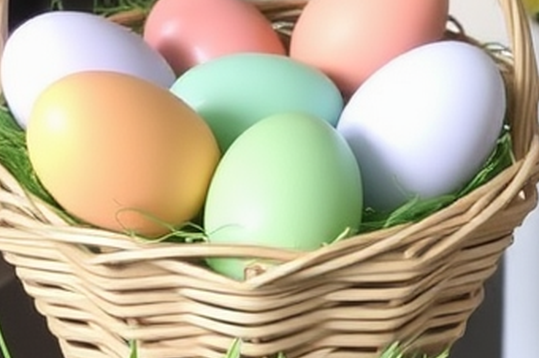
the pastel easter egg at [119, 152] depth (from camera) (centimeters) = 97.2
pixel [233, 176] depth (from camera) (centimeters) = 97.3
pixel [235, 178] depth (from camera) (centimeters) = 97.2
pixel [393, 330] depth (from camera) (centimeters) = 96.3
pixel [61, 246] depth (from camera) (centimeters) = 94.8
